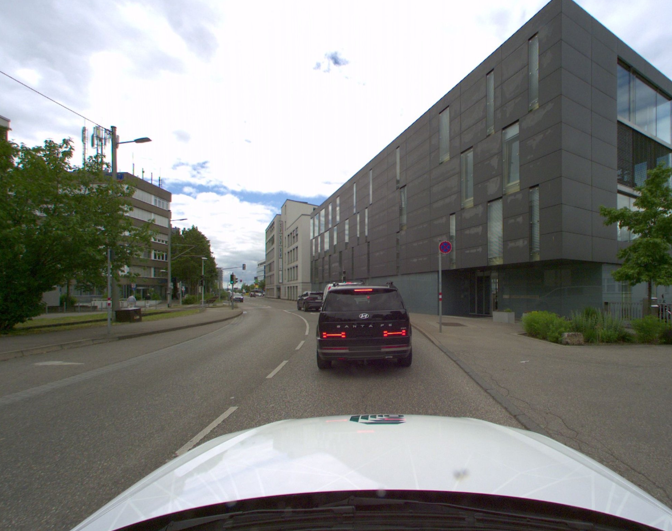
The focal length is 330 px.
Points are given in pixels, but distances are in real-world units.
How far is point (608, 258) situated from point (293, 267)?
54.4 metres

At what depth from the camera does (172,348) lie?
10.5m

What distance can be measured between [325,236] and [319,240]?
10.3ft

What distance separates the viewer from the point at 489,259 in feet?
52.0

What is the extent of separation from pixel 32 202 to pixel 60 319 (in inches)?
565

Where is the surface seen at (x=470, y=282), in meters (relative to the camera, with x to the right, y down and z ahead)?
(8.95, 1.06, 20.84)

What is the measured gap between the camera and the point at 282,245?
75.0 meters

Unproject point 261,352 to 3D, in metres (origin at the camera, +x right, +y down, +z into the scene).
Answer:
(-1.92, 2.29, 8.93)

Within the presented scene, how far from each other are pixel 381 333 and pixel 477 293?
16547 mm

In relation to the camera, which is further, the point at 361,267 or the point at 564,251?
the point at 361,267

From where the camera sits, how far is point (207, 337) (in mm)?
13133

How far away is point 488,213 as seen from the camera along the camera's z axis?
16.0 meters

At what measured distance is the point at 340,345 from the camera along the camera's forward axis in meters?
5.82

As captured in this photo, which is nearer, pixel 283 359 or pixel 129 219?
pixel 283 359

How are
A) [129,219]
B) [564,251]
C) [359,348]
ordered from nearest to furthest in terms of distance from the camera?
[359,348] → [564,251] → [129,219]

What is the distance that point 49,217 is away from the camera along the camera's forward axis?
11.5 metres

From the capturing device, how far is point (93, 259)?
1280 cm

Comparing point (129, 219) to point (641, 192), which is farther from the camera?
point (129, 219)

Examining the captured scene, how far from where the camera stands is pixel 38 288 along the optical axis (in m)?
13.0

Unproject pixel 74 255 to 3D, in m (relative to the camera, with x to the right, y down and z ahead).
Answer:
(-8.64, -0.27, 12.18)

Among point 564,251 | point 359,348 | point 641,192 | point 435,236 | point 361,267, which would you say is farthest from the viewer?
point 361,267

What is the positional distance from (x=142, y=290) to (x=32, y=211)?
56422mm

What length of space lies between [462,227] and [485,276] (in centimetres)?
417
